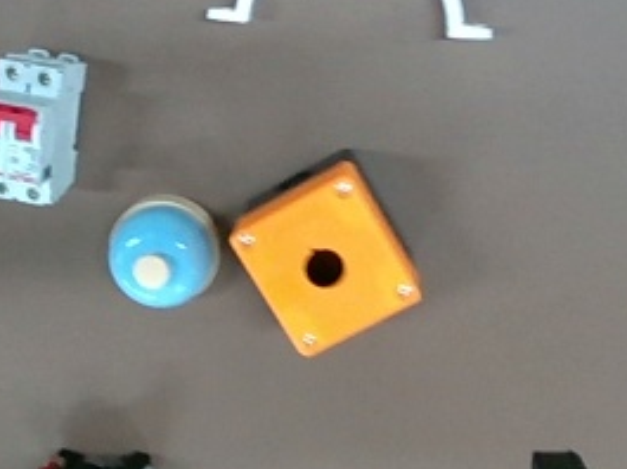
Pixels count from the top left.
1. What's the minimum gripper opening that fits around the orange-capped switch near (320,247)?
0.08 metres
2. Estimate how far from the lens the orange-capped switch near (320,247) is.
0.48 metres from the camera.
